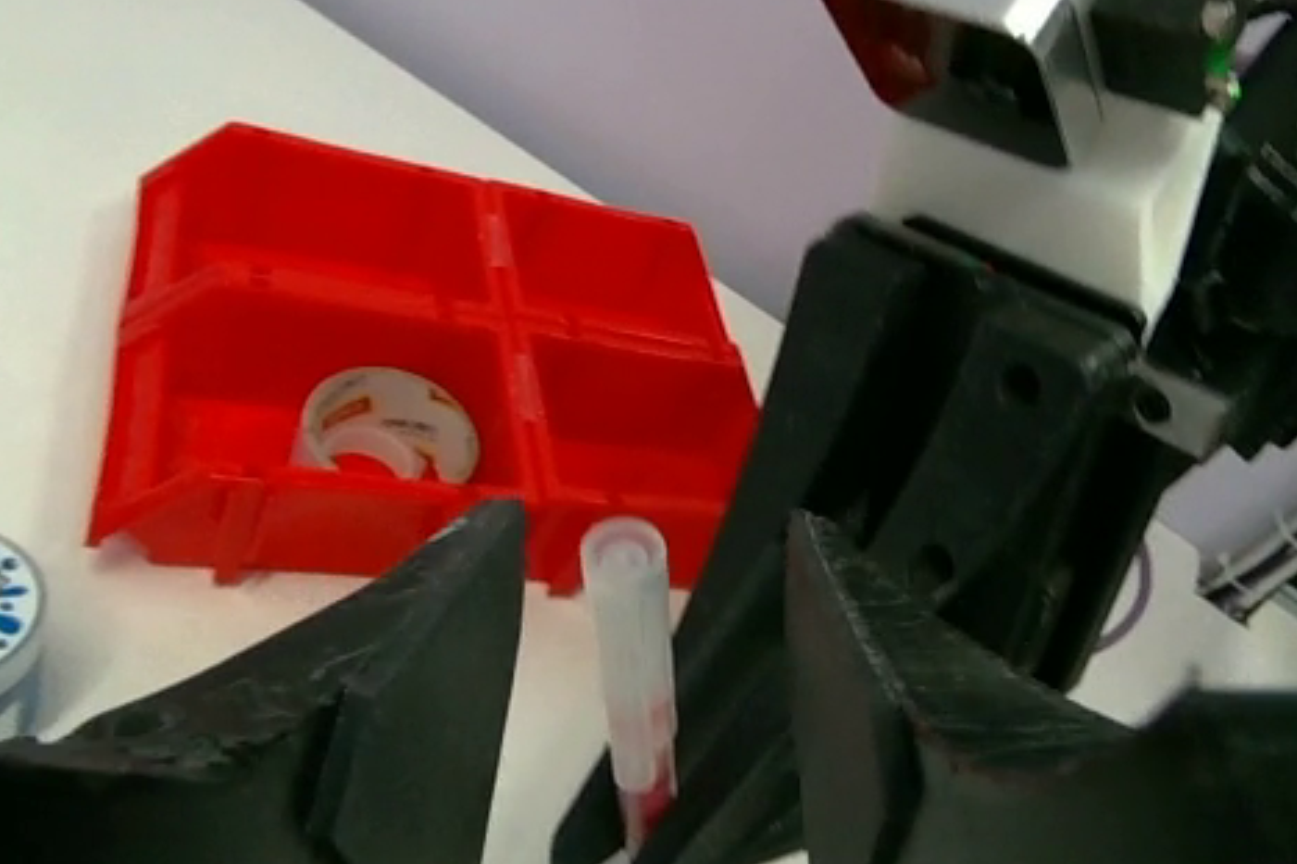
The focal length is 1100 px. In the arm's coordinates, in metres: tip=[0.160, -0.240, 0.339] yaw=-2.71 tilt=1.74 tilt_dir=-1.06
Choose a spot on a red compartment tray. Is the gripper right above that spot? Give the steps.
Red compartment tray: at (243, 304)
Spot straight below the gripper: (636, 548)
Gap right in the picture ≈ -0.111 m
Gap up in the picture ≈ 0.307 m
Picture right, in the arm's axes = (cos(yaw), sin(yaw)) = (cos(-2.71), sin(-2.71)) = (-0.908, -0.418)
Picture up, in the arm's axes = (-sin(yaw), cos(yaw)) = (0.418, -0.908)
Move = gap right · picture right + gap up · picture up = -0.111 · (-0.908, -0.418) + 0.307 · (0.418, -0.908) = (0.229, -0.232) m
New position = tip + move = (0.160, -0.240) + (0.229, -0.232) = (0.389, -0.472) m
Distance to move = √(0.229² + (-0.232)²) = 0.326 m
Lined up (within 0.02 m)? 0.326 ≥ 0.02, so no
